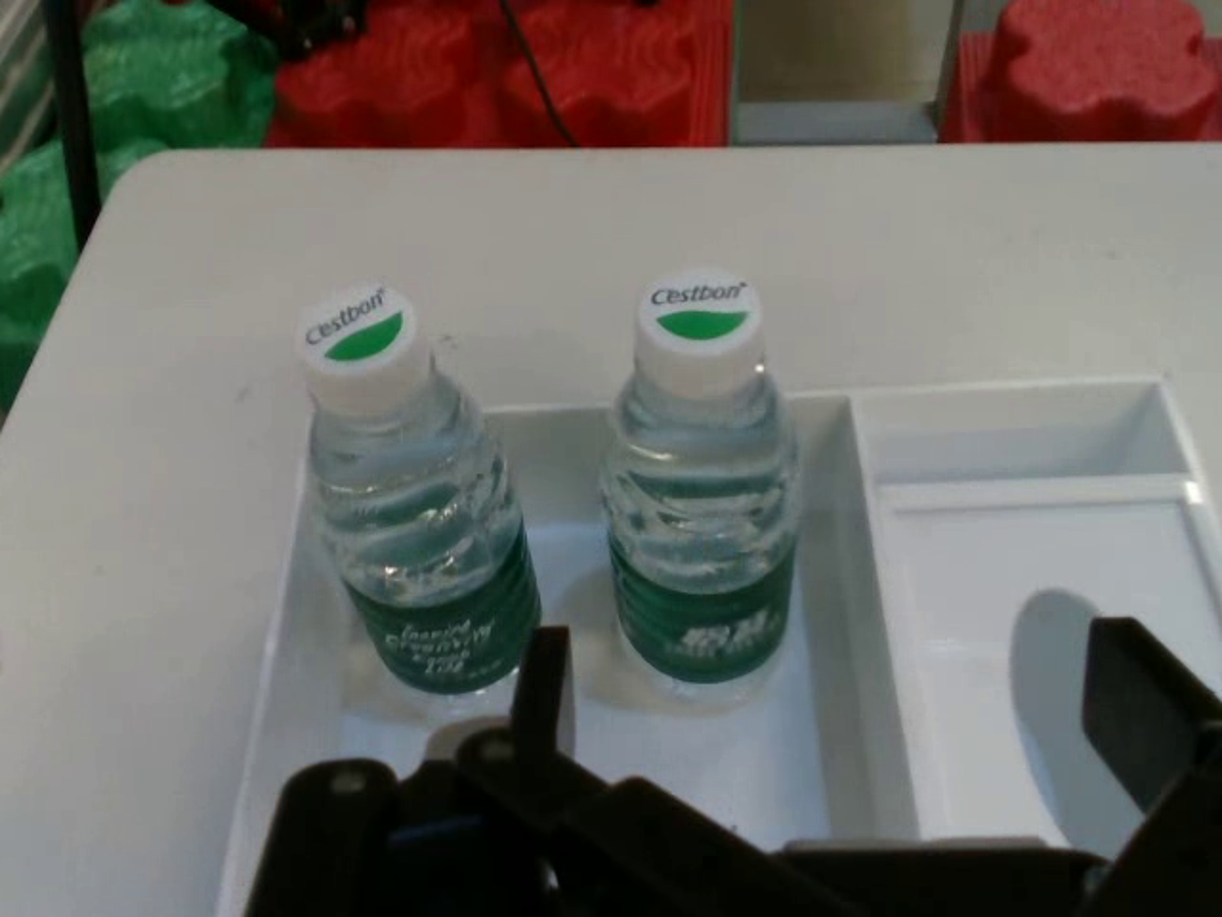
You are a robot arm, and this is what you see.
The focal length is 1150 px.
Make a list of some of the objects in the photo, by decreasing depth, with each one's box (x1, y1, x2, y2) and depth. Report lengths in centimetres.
1. red foam block: [267, 0, 733, 147]; 74.2 cm
2. red foam block: [941, 0, 1222, 141]; 68.4 cm
3. white plastic tray: [218, 380, 1222, 915]; 34.7 cm
4. clear plastic water bottle: [296, 287, 540, 695]; 32.0 cm
5. clear plastic water bottle: [601, 269, 800, 701]; 31.0 cm

